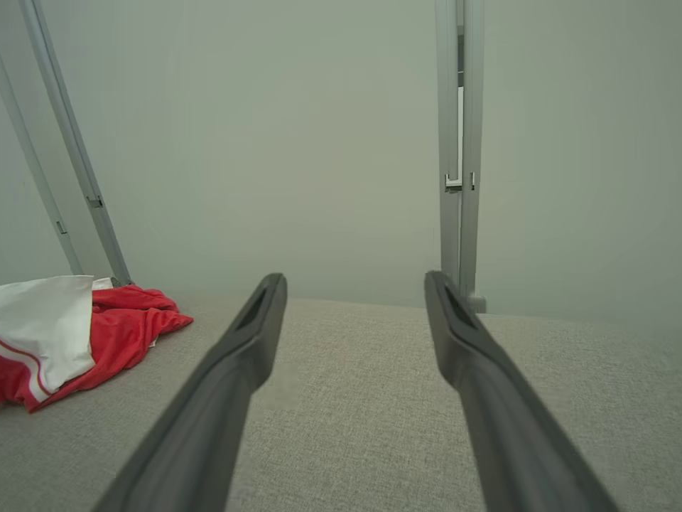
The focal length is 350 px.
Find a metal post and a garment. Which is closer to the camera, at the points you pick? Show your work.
Metal post: at (35, 22), depth ≈ 78.0 cm
Garment: at (41, 336), depth ≈ 36.9 cm
Comparison: 36.9 < 78.0
Closer to the camera: garment
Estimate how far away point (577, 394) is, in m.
0.302
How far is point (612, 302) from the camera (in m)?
0.656
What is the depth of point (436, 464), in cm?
25.5
